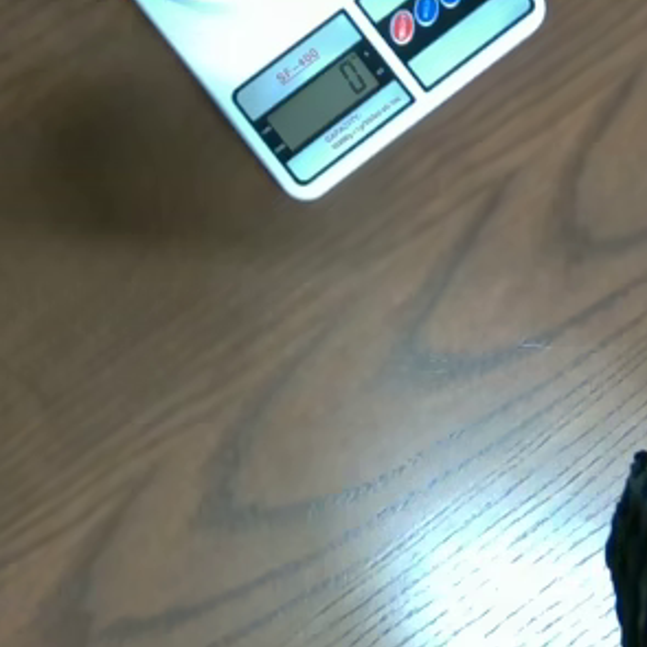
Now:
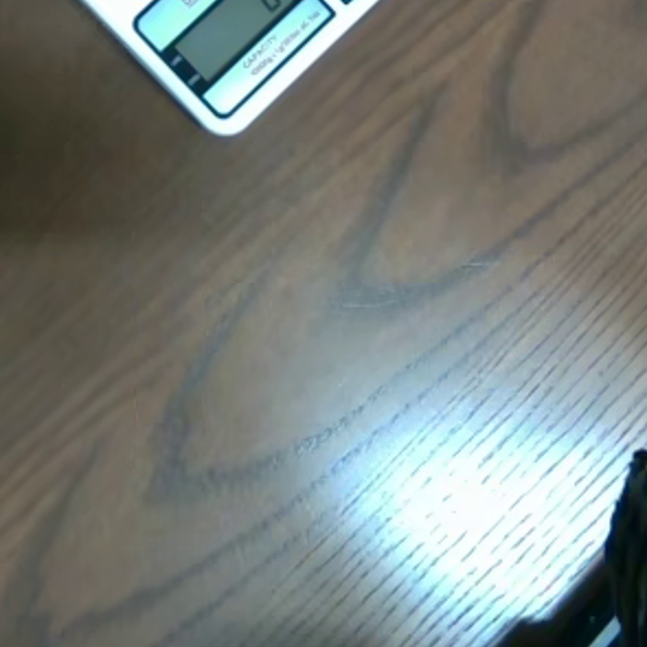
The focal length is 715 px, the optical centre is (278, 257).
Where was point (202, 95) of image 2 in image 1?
[286, 162]
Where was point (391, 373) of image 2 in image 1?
[434, 439]
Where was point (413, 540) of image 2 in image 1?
[438, 606]
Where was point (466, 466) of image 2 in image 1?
[498, 541]
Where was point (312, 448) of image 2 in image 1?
[350, 500]
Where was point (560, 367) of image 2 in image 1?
[605, 457]
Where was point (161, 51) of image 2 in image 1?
[254, 121]
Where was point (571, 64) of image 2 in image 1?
[644, 164]
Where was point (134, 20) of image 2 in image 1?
[234, 92]
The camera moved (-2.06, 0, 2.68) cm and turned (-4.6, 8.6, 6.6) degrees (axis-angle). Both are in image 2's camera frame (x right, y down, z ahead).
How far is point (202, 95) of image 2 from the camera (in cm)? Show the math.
Same point in image 1: (286, 162)
Lens distortion: small
With the camera's turn undone = (286, 162) rotated by (4.6, -8.6, -6.6) degrees = (163, 107)
Disparity in x = 163 - 202 = -39 px
Pixels from centre = 163 - 278 = -115 px
Depth = (focal length × move right - pixels from centre × move ahead) / disparity = (715 × (-2.06) - (-115) × 2.68) / (-39) = (-1472.9 - (-308.2)) / (-39) = -1164.7 / (-39) = 29.9 cm
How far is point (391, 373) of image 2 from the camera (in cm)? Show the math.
Same point in image 1: (434, 439)
Lens distortion: small
With the camera's turn undone = (434, 439) rotated by (4.6, -8.6, -6.6) degrees = (339, 363)
Disparity in x = 339 - 391 = -52 px
Pixels from centre = 339 - 278 = 61 px
Depth = (focal length × move right - pixels from centre × move ahead) / disparity = (715 × (-2.06) - 61 × 2.68) / (-52) = (-1472.9 - 163.48) / (-52) = -1636.38 / (-52) = 31.5 cm
